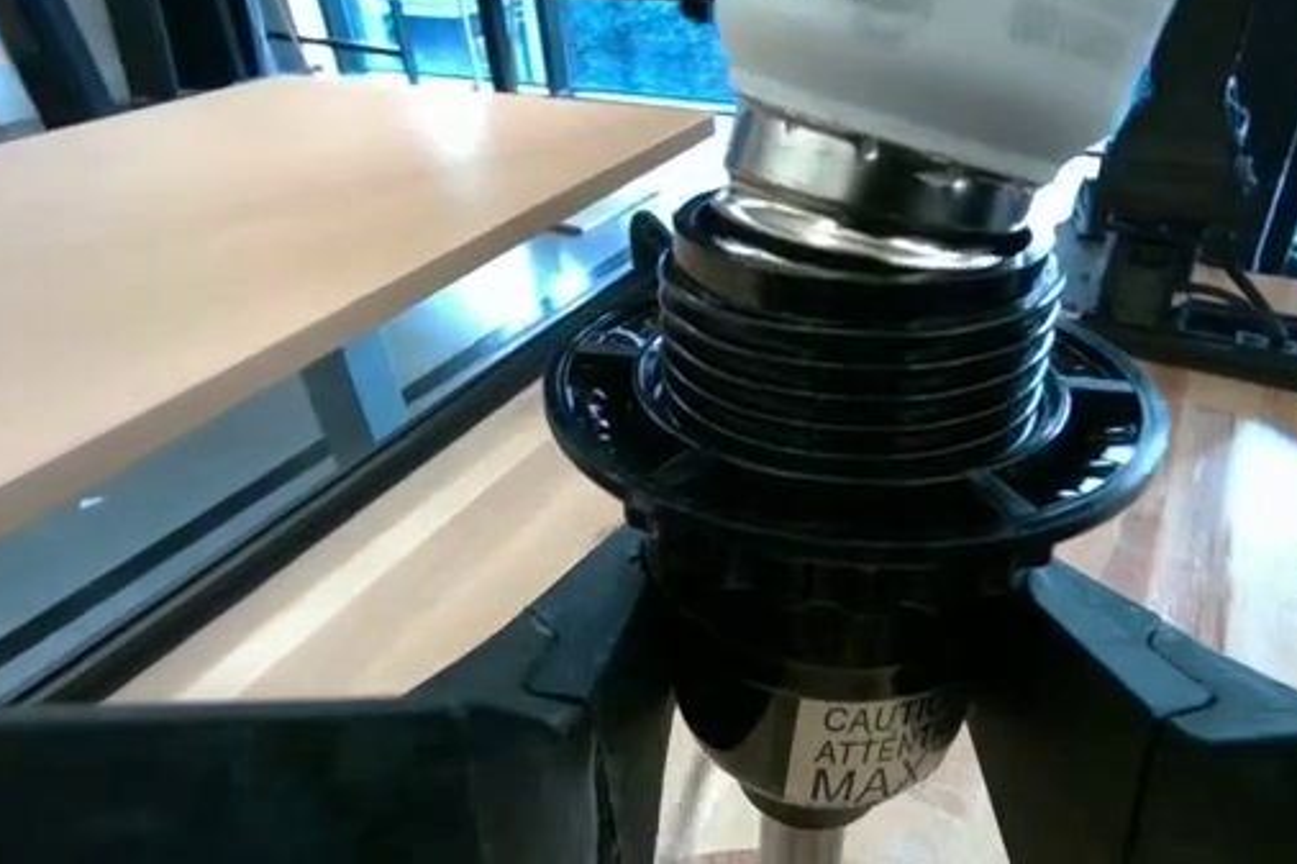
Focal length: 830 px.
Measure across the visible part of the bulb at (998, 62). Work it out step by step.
Real size ≈ 3.5 cm
Opposite edges: (731, 62), (1144, 62)
Apparent size = 1144 − 731 = 413 px
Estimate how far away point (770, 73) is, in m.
0.068
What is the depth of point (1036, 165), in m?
0.069
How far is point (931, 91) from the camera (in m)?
0.064
